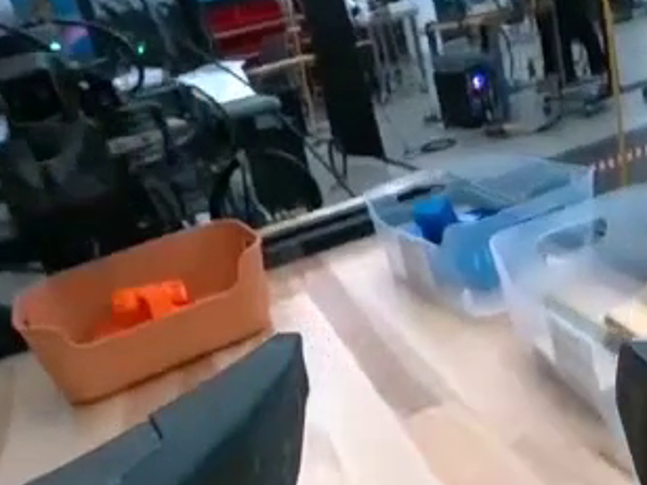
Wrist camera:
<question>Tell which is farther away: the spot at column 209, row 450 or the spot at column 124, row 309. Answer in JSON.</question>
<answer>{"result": "spot at column 124, row 309"}</answer>
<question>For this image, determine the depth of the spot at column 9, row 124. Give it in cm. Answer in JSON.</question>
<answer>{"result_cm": 57.1}</answer>
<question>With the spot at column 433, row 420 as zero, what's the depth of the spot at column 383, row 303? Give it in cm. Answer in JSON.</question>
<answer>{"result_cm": 19.1}</answer>
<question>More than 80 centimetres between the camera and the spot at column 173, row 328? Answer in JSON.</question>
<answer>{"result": false}</answer>
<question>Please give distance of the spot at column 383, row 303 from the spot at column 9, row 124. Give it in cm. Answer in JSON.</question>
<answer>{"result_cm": 33.2}</answer>
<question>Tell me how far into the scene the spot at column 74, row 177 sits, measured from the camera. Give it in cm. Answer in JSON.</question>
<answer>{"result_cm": 56.6}</answer>
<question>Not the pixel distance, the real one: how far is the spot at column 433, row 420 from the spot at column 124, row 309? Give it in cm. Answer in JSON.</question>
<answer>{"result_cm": 33.0}</answer>
